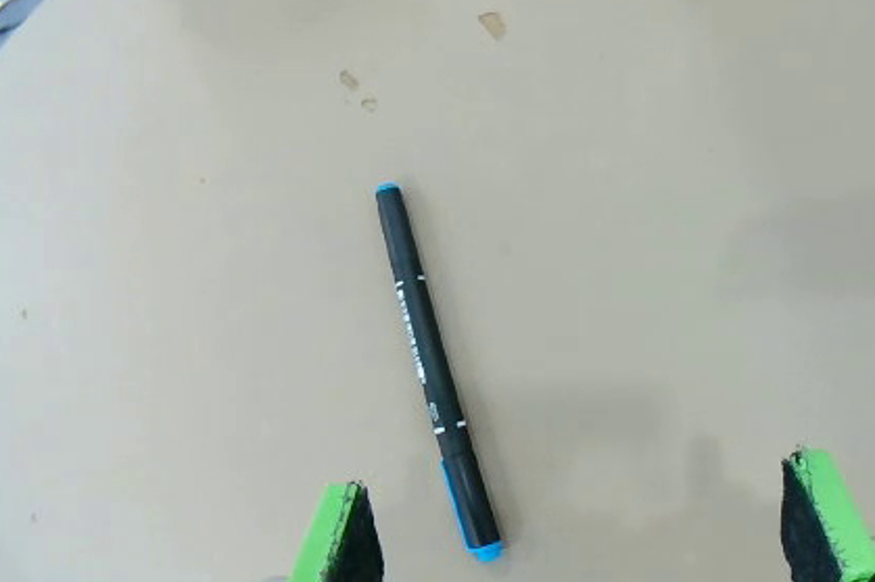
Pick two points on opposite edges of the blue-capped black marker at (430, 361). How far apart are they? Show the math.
Actual size ≈ 13.0 cm
Opposite edges: (380, 187), (488, 560)
Apparent size = √((488 − 380)² + (560 − 187)²) = 388 px
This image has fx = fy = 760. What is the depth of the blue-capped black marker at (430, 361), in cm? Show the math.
Distance = focal length × actual size / apparent size = 760 × 13.0 / 388 = 25.5 cm
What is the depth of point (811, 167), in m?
0.24
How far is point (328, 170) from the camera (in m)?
0.27
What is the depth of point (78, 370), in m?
0.28
